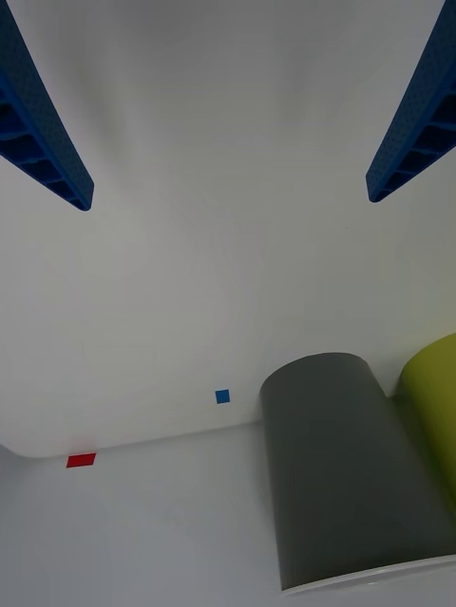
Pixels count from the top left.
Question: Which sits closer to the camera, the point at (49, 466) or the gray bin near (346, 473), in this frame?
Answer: gray bin near (346, 473)

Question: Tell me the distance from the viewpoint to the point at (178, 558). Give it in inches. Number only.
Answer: 18.9

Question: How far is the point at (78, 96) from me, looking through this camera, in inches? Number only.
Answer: 8.7

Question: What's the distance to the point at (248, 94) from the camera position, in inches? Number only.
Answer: 9.6

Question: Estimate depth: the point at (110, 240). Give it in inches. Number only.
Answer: 11.9

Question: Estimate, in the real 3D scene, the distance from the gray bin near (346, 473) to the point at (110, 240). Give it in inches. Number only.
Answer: 13.0

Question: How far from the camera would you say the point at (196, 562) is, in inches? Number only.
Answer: 18.9

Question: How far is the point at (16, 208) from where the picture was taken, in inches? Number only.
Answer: 10.4

